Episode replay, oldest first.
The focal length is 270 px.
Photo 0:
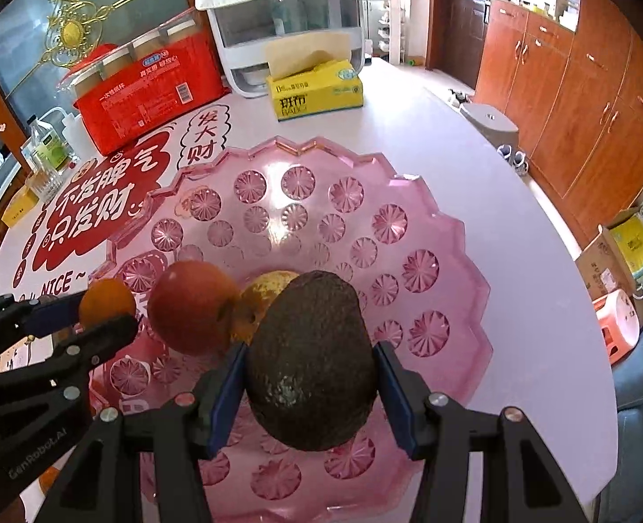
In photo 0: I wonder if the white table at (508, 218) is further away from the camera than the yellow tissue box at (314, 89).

no

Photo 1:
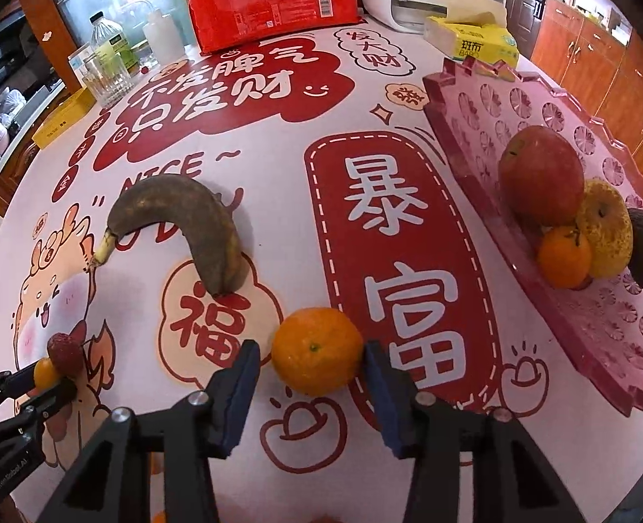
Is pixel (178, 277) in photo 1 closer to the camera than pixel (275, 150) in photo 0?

yes

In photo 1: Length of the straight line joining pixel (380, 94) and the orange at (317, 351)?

247 mm

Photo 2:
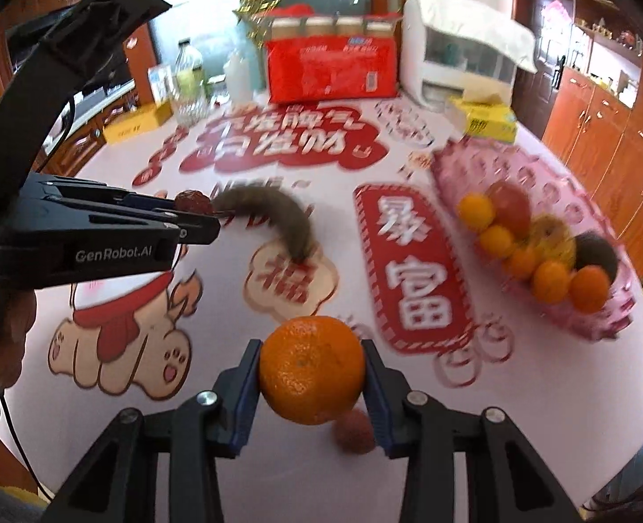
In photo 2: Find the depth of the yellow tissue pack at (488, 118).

394 mm

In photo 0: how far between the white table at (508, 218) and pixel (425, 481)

289 mm

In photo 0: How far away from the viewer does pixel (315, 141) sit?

210 mm

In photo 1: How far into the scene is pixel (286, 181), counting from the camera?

184 mm

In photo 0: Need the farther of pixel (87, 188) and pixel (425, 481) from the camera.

pixel (87, 188)

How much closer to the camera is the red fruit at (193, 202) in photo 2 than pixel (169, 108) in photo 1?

100 mm

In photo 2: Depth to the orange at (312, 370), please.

90 mm

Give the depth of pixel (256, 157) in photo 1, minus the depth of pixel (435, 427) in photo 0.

134 mm

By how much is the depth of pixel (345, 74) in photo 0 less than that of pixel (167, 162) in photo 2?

63 mm

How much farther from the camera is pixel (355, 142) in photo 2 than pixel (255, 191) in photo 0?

164 mm

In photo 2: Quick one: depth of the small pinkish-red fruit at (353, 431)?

136 mm

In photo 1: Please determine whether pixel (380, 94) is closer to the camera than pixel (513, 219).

no

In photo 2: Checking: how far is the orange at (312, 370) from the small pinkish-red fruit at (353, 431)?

81 mm

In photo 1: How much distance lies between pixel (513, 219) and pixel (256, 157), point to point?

195 mm

